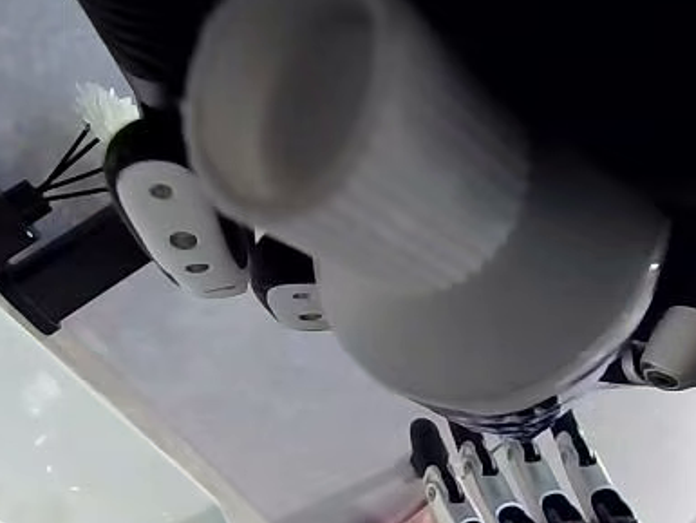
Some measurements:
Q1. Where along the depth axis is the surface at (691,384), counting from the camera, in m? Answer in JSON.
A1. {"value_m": 0.092}

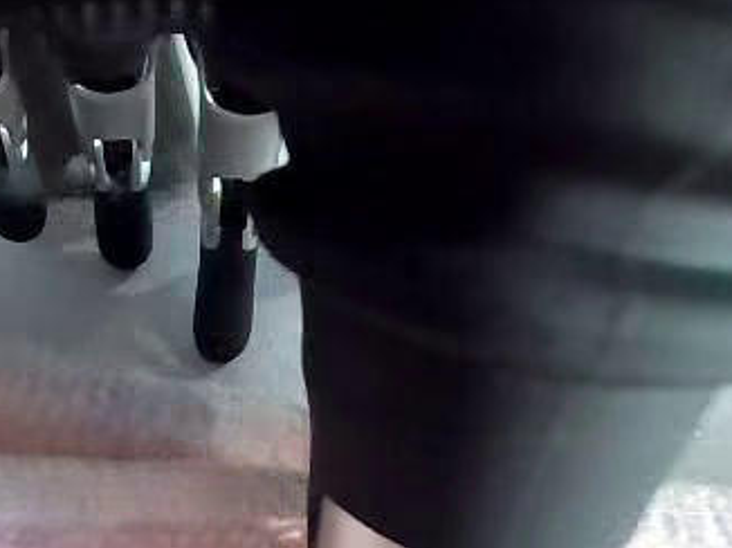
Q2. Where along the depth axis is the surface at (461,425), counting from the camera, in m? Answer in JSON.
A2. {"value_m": 0.063}

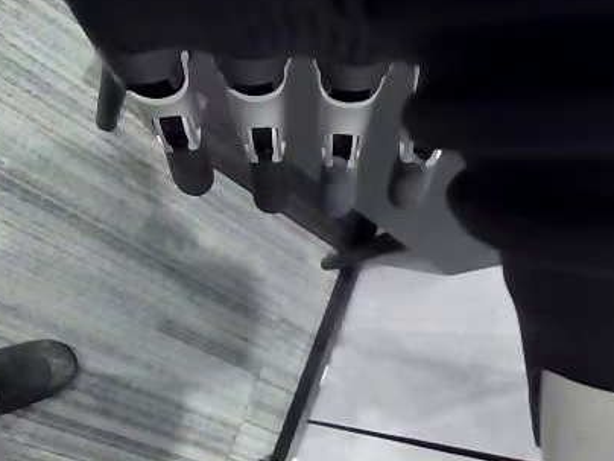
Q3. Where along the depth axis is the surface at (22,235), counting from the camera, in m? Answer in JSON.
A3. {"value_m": 0.585}

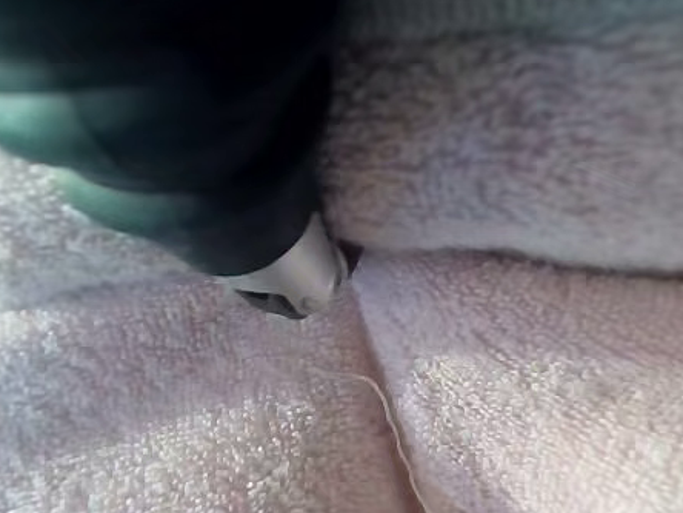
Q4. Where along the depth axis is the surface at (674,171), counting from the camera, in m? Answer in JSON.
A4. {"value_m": 0.095}

